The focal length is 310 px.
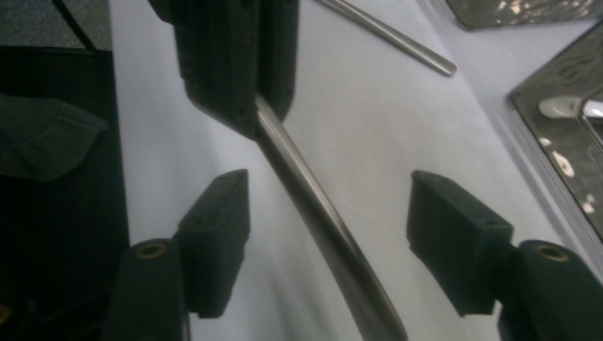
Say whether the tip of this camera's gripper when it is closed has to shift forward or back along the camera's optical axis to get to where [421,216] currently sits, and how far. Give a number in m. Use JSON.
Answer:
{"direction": "back", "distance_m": 0.021}

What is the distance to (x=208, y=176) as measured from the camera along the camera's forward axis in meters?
0.148

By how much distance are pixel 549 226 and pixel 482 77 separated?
0.358ft

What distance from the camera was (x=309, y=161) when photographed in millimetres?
163

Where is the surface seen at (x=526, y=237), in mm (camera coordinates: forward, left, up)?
(173, -127, -38)

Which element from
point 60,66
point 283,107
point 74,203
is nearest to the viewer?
point 283,107

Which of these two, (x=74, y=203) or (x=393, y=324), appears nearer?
(x=393, y=324)

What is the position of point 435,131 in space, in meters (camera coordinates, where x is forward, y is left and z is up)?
(0.190, -0.083, 0.024)

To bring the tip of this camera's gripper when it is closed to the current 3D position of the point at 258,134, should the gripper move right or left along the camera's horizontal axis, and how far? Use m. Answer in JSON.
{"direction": "left", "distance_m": 0.022}

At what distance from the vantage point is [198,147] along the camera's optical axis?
15.3cm

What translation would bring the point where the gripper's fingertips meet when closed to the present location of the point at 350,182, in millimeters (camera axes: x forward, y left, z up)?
(50, -17, 0)

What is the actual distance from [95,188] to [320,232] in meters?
0.167

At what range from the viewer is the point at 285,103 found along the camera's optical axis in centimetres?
9.9

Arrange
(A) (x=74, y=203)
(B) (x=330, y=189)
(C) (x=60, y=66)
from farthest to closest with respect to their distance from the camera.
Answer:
(C) (x=60, y=66)
(A) (x=74, y=203)
(B) (x=330, y=189)

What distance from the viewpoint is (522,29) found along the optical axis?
25.8 cm

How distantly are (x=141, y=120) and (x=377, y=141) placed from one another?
0.412 ft

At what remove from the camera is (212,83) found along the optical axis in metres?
0.083

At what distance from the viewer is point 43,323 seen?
15.3 centimetres

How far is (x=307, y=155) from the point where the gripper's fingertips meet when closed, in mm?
54

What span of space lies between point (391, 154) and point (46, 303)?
0.199m

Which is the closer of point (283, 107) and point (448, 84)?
point (283, 107)

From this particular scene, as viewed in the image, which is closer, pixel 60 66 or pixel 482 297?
pixel 482 297

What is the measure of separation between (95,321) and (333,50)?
0.679ft

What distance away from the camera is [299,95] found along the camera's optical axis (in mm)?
179

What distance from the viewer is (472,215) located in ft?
0.236

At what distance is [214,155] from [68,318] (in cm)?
11.4

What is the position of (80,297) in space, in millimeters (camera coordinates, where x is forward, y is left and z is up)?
(164, 118, -68)
